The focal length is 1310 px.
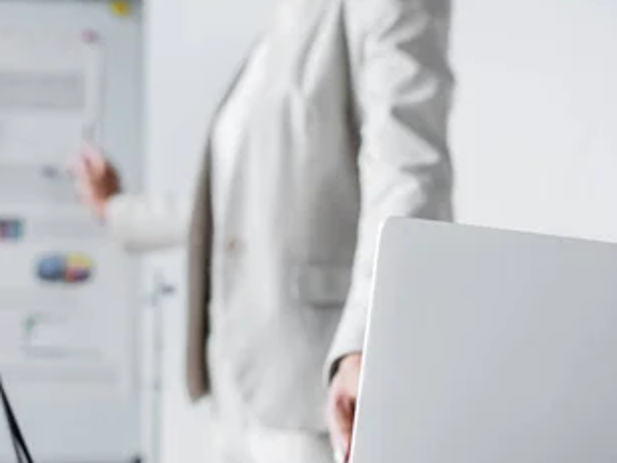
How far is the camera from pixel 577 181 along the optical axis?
8.63 ft

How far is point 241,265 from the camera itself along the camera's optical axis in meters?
1.83

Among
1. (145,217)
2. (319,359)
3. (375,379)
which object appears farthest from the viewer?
(145,217)

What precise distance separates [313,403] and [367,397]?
1057 mm

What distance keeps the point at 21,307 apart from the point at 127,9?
0.66m

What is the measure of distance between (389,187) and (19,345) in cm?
115

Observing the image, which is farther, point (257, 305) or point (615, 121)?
point (615, 121)

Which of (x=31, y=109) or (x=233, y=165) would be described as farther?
(x=31, y=109)

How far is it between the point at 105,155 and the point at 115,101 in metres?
0.12

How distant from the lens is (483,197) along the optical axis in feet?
8.89

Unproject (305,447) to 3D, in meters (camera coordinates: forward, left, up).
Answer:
(1.71, 0.00, -0.28)

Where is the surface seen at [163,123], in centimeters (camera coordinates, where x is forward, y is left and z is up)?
(294, 32, 24)

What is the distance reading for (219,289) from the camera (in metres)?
1.84

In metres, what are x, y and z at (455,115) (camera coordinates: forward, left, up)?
(2.76, -0.31, 0.24)

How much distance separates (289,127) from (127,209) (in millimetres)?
599

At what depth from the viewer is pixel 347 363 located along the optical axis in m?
1.20

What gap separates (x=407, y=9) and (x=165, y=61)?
51.5 inches

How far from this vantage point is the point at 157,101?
116 inches

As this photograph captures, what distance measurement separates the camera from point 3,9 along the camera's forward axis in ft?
8.82

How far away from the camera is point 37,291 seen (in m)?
2.52

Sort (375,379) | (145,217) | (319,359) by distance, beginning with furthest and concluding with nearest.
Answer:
(145,217)
(319,359)
(375,379)

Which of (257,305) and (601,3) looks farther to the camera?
(601,3)

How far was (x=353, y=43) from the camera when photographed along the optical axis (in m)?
1.81
